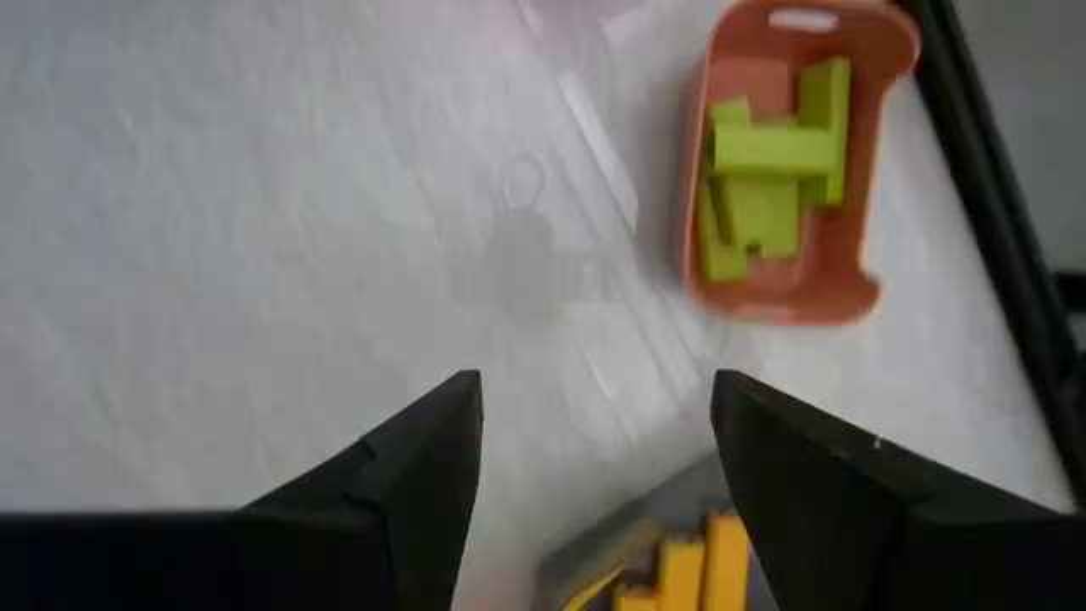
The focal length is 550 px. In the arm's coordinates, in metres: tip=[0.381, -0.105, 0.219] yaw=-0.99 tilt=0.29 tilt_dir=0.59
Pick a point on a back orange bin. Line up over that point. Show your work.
Back orange bin: pixel (798, 284)
Going straight down, the gripper lands at: (561, 312)
Gap right in the picture ≈ 0.142 m
Gap up in the picture ≈ 0.018 m
Picture right, in the arm's axes = (cos(yaw), sin(yaw)) = (cos(-0.99), sin(-0.99)) = (0.549, -0.836)
Picture up, in the arm's axes = (-sin(yaw), cos(yaw)) = (0.836, 0.549)
Move = gap right * picture right + gap up * picture up = 0.142 * (0.549, -0.836) + 0.018 * (0.836, 0.549) = (0.093, -0.109) m
New position = tip + move = (0.381, -0.105) + (0.093, -0.109) = (0.474, -0.214) m
Distance to move = sqrt(0.093^2 + (-0.109)^2) = 0.143 m
Lined up before moving (within 0.02 m)? 0.143 >= 0.02, so no
